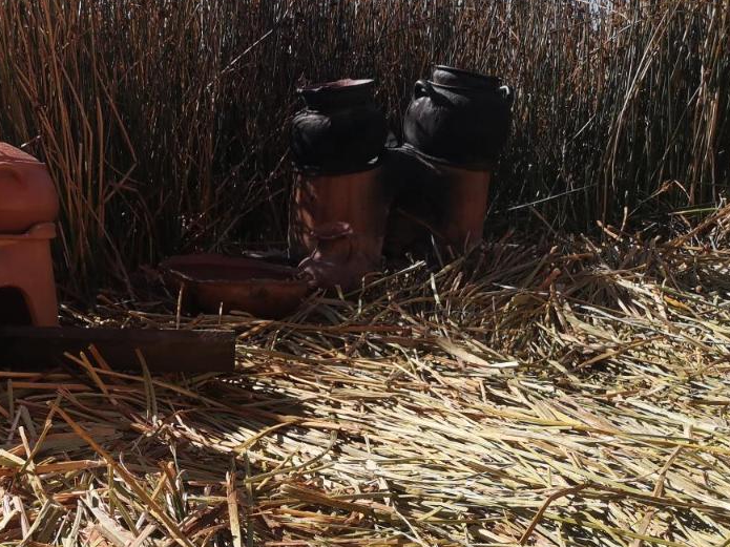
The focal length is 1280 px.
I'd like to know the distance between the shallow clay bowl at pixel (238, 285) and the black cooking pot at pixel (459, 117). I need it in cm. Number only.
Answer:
60.4
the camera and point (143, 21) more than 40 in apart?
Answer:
Yes
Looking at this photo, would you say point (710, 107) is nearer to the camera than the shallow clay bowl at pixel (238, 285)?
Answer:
No
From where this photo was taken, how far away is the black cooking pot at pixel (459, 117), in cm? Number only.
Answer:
255.8
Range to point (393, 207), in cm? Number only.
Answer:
267.1
